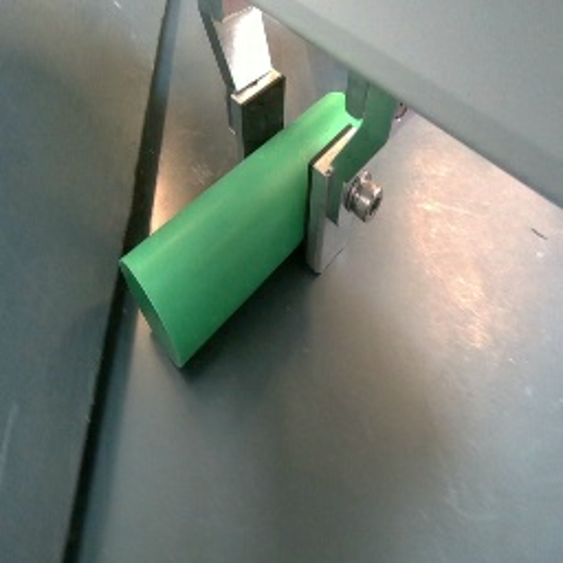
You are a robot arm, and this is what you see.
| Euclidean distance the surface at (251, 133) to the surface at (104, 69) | 8 cm |
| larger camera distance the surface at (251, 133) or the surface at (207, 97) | The surface at (207, 97) |
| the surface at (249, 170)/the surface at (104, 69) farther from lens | The surface at (104, 69) |
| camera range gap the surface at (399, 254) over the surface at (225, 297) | 2 cm |
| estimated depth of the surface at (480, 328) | 13 cm |
